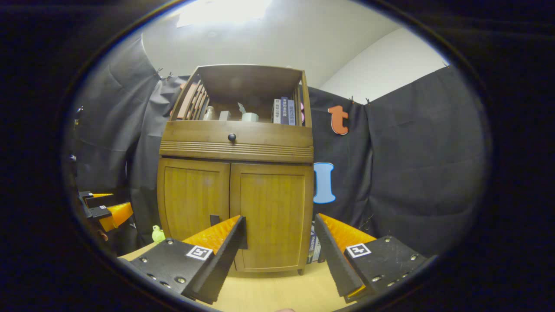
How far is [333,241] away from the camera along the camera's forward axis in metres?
0.088

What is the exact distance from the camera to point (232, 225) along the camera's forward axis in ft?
0.414

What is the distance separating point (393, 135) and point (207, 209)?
1.254 meters

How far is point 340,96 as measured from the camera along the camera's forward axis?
1091 millimetres

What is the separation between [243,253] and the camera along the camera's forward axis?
36.3 cm

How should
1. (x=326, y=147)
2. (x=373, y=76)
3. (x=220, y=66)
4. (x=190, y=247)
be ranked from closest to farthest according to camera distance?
(x=190, y=247) < (x=220, y=66) < (x=326, y=147) < (x=373, y=76)

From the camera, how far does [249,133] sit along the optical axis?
44.8 cm

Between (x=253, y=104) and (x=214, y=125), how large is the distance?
21.09 inches

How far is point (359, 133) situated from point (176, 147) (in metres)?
1.230

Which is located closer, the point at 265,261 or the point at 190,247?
the point at 190,247

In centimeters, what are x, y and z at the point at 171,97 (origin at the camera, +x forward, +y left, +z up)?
(68.7, 76.1, 50.1)

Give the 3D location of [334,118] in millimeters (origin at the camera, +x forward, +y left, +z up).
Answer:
(1014, -457, 377)

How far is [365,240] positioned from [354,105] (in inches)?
54.36

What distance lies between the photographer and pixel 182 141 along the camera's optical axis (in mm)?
387

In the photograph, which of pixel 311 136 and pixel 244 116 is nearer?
pixel 311 136

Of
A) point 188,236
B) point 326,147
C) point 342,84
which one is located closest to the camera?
point 188,236

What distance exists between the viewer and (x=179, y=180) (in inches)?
14.52

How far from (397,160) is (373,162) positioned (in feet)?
0.766

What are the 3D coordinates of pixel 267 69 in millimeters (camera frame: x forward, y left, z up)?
(625, 59, 571)

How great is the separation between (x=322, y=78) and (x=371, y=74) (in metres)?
1.142

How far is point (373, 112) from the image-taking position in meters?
1.010

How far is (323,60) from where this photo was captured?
1.577m

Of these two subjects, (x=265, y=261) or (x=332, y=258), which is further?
(x=265, y=261)
